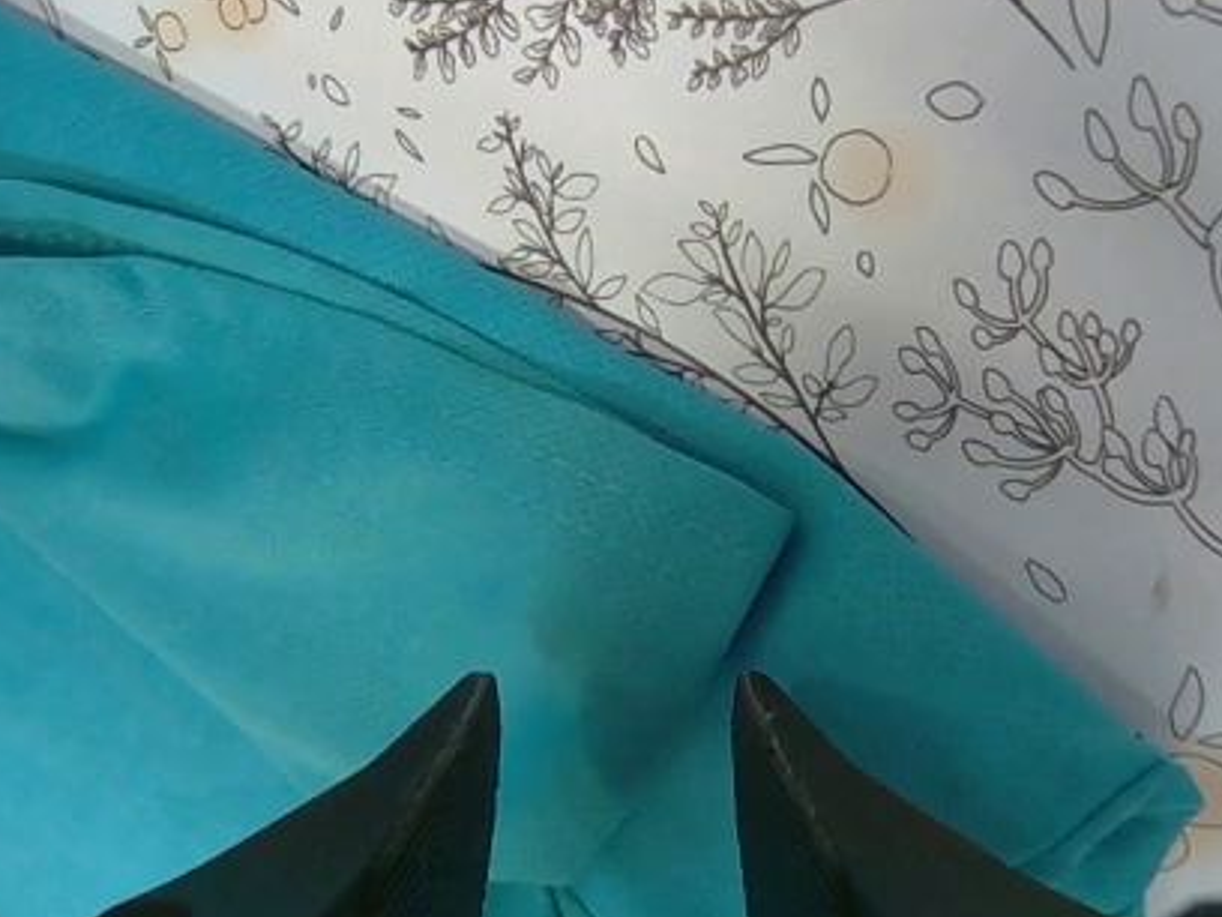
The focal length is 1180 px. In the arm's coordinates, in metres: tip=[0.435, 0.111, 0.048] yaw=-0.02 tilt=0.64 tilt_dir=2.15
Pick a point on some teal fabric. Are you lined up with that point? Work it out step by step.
Teal fabric: pixel (115, 471)
Spot straight below the gripper: (665, 642)
Gap right in the image ≈ -0.097 m
Gap up in the image ≈ 0.013 m
Image right, in the arm's axes = (cos(yaw), sin(yaw)) = (cos(-0.02), sin(-0.02)) = (1.000, -0.020)
Image up, in the arm's axes = (-sin(yaw), cos(yaw)) = (0.020, 1.000)
Move = gap right × image right + gap up × image up = -0.097 × (1.000, -0.020) + 0.013 × (0.020, 1.000) = (-0.097, 0.015) m
Goal = tip + move = (0.435, 0.111) + (-0.097, 0.015) = (0.338, 0.126) m
Length of the move = √((-0.097)² + 0.015²) = 0.098 m
Lined up (within 0.02 m)? 0.098 ≥ 0.02, so no
